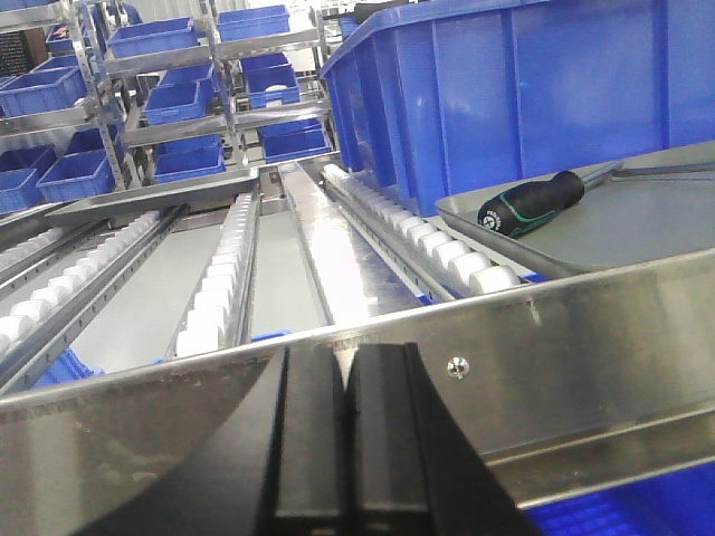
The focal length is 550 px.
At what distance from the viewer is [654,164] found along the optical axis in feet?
1.538

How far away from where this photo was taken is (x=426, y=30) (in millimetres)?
428

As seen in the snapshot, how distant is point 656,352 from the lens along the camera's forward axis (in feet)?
0.717

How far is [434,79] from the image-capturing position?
0.440 meters

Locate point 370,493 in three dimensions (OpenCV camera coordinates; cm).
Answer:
(0.3, 3.2, 7.2)

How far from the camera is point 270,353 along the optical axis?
0.654 ft

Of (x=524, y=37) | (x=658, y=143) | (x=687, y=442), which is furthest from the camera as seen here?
(x=658, y=143)

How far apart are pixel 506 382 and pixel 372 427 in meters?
0.142

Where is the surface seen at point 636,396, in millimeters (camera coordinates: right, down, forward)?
(115, 60, 220)

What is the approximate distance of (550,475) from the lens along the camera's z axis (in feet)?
0.702

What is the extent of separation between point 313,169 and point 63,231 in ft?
1.532

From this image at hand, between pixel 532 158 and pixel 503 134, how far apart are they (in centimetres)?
3.4

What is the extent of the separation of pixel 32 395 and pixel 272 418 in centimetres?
14.8

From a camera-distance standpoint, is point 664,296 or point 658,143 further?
point 658,143

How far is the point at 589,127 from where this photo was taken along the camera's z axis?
47.2cm

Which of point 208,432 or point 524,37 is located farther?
point 524,37

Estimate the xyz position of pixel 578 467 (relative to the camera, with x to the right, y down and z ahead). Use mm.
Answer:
(90, 87, 217)

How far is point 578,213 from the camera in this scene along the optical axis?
0.383 m

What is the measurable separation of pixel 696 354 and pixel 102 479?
22.9cm

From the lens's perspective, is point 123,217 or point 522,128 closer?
point 522,128

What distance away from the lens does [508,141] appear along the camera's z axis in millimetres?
464

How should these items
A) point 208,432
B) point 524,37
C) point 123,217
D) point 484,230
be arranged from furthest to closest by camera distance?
point 123,217 → point 524,37 → point 484,230 → point 208,432

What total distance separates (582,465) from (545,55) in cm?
34.1
